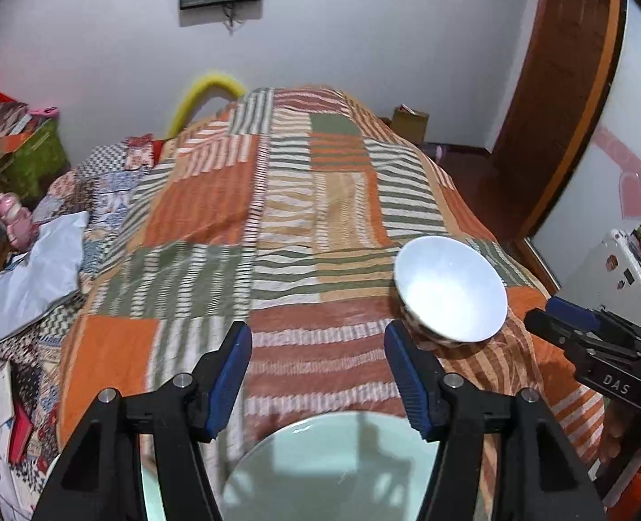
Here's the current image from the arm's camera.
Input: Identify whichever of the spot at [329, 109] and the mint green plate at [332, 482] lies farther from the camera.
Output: the spot at [329, 109]
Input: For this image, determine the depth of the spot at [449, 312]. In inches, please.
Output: approx. 11.9 inches
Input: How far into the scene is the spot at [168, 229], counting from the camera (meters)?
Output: approx. 0.355 meters
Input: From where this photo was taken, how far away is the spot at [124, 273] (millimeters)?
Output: approx. 301 millimeters
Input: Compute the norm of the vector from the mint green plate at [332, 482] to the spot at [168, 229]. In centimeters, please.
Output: approx. 37.0 centimeters
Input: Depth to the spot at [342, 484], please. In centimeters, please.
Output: approx. 16.5 centimeters
